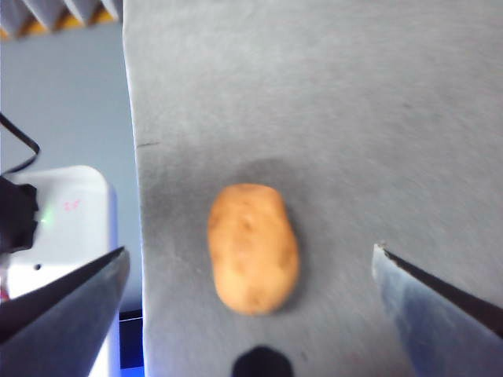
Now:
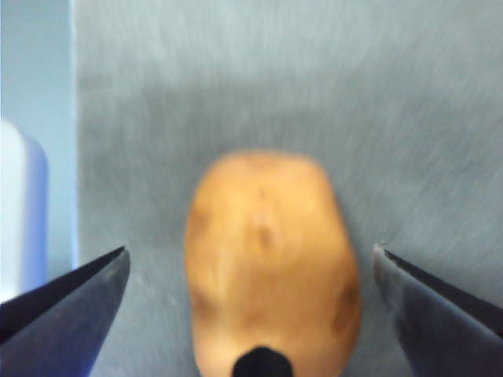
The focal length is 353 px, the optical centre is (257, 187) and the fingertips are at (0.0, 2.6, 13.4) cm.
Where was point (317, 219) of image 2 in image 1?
[274, 217]
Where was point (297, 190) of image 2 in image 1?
[261, 202]
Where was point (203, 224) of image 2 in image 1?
[216, 219]
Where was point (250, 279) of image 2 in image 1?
[241, 248]
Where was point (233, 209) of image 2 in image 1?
[232, 211]
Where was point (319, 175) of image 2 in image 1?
[275, 194]
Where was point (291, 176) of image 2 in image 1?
[260, 194]
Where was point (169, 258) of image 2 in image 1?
[196, 245]
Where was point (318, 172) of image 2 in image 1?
[275, 193]
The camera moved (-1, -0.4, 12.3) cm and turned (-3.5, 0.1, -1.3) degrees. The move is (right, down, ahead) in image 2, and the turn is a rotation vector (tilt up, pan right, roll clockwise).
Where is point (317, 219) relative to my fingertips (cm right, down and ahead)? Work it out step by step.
Same point in image 1: (274, 217)
Lens distortion: small
Corrected for the turn = (274, 217) rotated by (3.5, -0.1, 1.3) degrees = (273, 196)
Shift in x = 273 - 317 = -44 px
Pixels from centre = 273 - 257 = 16 px
Depth = (focal length × move right - pixels from centre × move ahead) / shift = (353 × (-1) - 16 × 12.3) / (-44) = (-353 - 196.8) / (-44) = -549.8 / (-44) = 12.5 cm
Right of the camera = (x - centre x) × depth / focal length = (317 - 257) × 12.5 / 353 = 2.1 cm
Down from the camera = (y - centre y) × depth / focal length = (219 - 187) × 12.5 / 353 = 1.1 cm
From the fingertips = (right, down, depth) - fingertips = (2.1, 1.1, 12.5) - (0.0, 2.6, 13.4) = (2.1, -1.5, -0.9) cm
Between the fingers? maybe
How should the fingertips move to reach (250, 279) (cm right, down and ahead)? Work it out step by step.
Same point in image 1: (241, 248)
Lens distortion: small
Corrected for the turn = (241, 248) rotated by (3.5, -0.1, 1.3) degrees = (239, 226)
Shift in y = 226 - 279 = -53 px
Pixels from centre = 226 - 187 = 39 px
Depth = (focal length × move down - pixels from centre × move ahead) / shift = (353 × (-0.4) - 39 × 12.3) / (-53) = (-141.2 - 479.7) / (-53) = -620.9 / (-53) = 11.7 cm
Right of the camera = (x - centre x) × depth / focal length = (250 - 257) × 11.7 / 353 = -0.2 cm
Down from the camera = (y - centre y) × depth / focal length = (279 - 187) × 11.7 / 353 = 3.0 cm
From the fingertips = (right, down, depth) - fingertips = (-0.2, 3.0, 11.7) - (0.0, 2.6, 13.4) = (-0.2, 0.4, -1.7) cm
Between the fingers? yes
